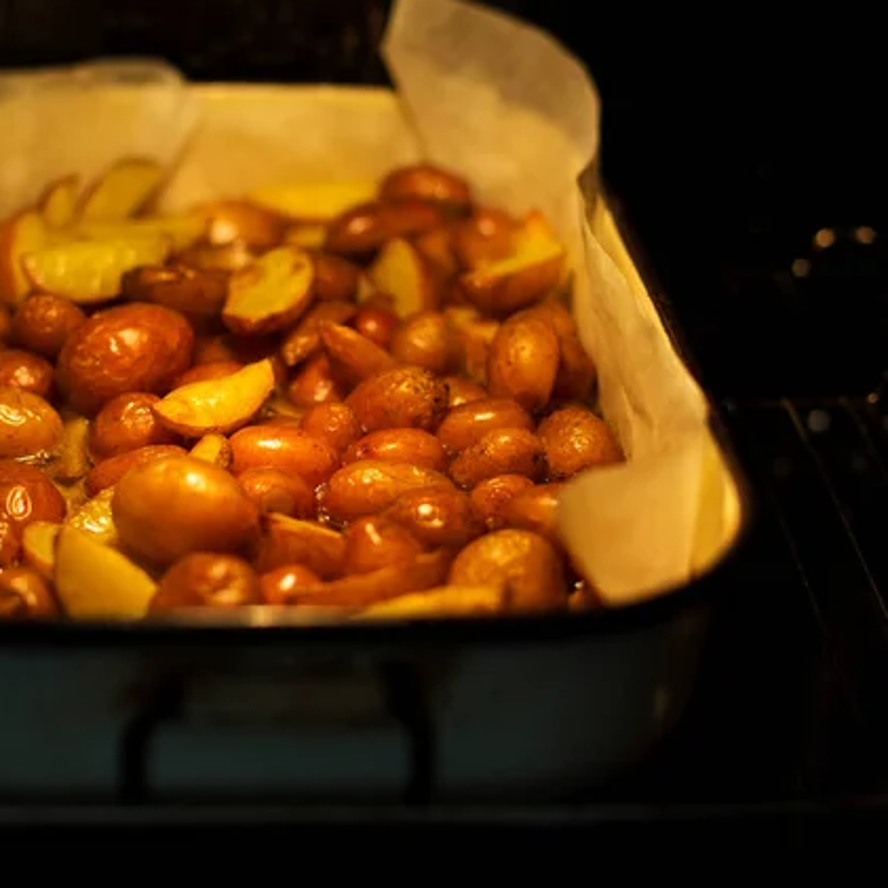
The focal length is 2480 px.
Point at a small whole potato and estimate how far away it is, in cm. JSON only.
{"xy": [182, 511], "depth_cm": 71.4}
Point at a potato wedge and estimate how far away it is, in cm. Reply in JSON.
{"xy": [439, 604], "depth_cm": 68.4}
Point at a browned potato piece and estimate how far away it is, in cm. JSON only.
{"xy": [378, 583], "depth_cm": 70.0}
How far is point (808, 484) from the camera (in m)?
0.881
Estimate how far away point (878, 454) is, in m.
0.894
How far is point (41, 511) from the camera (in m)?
0.759
